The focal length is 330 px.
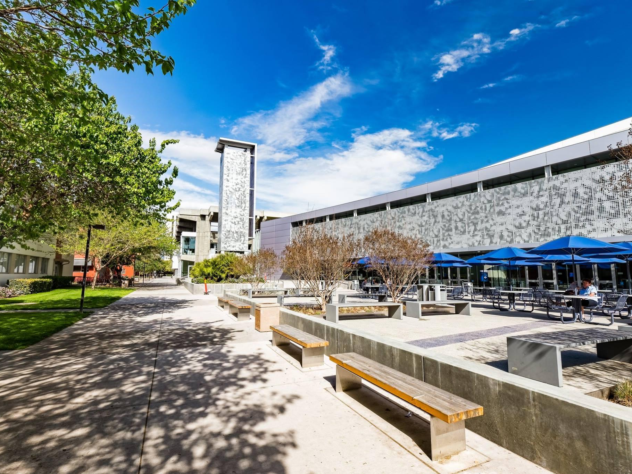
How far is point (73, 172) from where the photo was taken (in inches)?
405

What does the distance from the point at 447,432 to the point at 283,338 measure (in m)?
5.38

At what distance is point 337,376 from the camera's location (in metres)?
4.97

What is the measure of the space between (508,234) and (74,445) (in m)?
29.4

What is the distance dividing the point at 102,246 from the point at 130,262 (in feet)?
48.0

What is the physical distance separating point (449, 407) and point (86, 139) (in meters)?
11.8

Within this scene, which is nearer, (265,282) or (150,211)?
(150,211)

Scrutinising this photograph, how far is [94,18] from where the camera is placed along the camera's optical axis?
4227mm

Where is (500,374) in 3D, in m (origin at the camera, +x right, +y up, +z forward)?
(2.02, -1.50, 3.62)

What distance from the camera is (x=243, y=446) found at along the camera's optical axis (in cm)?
342

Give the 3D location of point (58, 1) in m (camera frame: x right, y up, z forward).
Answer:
(-3.29, 3.02, 4.31)

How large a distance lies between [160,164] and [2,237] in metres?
5.82

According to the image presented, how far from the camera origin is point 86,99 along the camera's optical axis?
5743 mm

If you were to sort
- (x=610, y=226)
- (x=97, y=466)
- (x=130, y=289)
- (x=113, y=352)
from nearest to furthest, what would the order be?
(x=97, y=466) → (x=113, y=352) → (x=610, y=226) → (x=130, y=289)

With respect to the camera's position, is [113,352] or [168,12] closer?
[168,12]

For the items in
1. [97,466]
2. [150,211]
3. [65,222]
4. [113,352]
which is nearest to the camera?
[97,466]

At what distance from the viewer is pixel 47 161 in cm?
820

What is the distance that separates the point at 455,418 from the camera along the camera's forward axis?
2.87 m

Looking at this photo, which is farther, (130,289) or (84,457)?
(130,289)

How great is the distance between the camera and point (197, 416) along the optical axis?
4.11 m

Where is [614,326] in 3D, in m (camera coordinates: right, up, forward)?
(8.37, -2.51, 9.27)

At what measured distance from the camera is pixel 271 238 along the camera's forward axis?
58.8 meters

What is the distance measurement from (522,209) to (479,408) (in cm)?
2734
